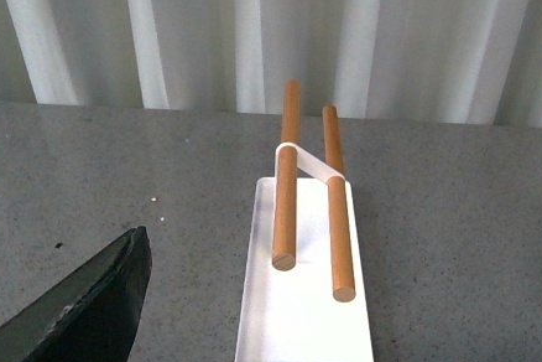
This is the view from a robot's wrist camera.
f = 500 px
lateral and vertical fingertip move to the white tray near (298,335): 0.4 in to the left, 10.4 in down
forward distance from fingertips along the gripper's axis to the white tray near (298,335): 7.6 in
